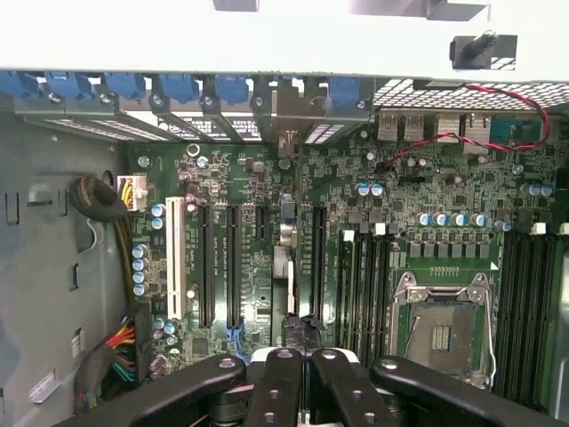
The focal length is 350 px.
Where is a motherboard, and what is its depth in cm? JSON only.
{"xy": [376, 244], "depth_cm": 25.4}
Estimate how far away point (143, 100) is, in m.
0.14
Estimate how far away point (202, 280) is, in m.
0.26
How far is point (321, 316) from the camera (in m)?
0.26
